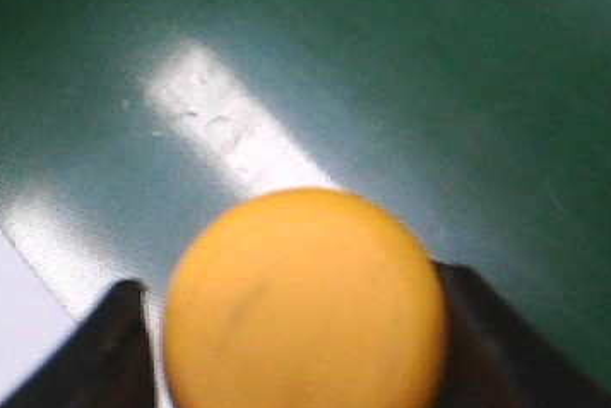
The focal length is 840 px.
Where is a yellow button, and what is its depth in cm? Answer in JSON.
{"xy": [307, 311], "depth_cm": 10.1}
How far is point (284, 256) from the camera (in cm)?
10.4
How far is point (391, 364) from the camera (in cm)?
9.8
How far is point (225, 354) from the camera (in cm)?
10.1
